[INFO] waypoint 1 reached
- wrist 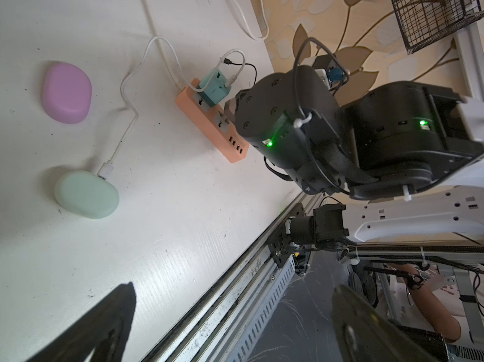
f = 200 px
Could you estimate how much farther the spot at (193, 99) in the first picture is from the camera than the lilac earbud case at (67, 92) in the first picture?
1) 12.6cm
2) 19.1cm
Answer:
1
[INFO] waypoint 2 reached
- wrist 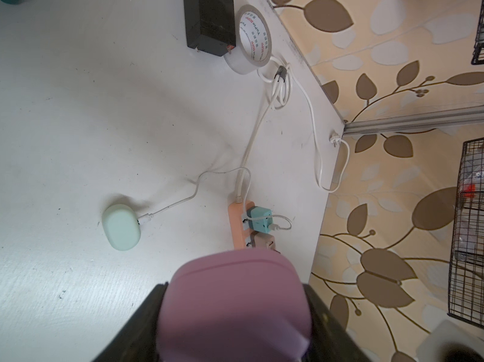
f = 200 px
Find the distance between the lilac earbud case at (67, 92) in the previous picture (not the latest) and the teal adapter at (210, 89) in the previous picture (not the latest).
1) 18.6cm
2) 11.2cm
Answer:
1
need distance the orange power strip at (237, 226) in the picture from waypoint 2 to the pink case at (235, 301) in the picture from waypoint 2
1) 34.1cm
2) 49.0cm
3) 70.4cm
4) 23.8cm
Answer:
1
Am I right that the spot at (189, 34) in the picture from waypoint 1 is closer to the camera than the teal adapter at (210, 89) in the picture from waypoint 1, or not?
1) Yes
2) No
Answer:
2
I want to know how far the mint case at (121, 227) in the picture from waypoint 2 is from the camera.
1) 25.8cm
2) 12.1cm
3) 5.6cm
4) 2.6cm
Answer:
1
